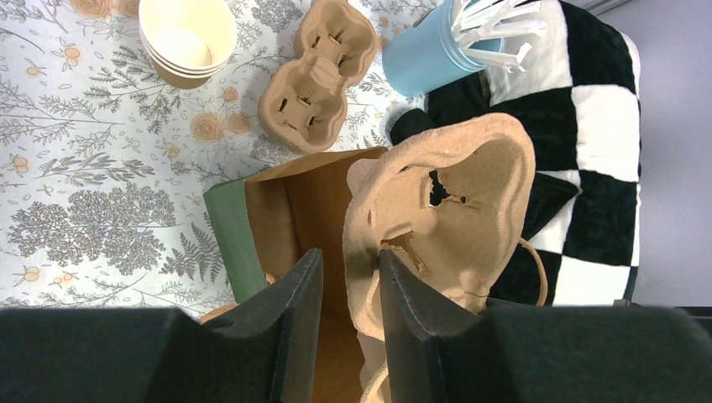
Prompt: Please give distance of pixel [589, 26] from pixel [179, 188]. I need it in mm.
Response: 690 millimetres

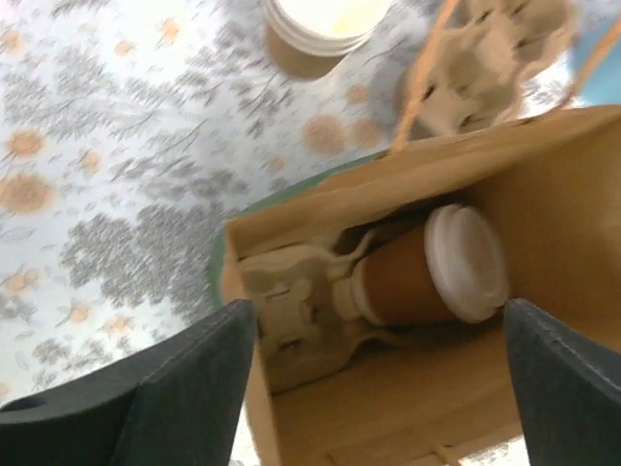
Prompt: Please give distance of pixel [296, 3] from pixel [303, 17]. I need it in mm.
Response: 11 millimetres

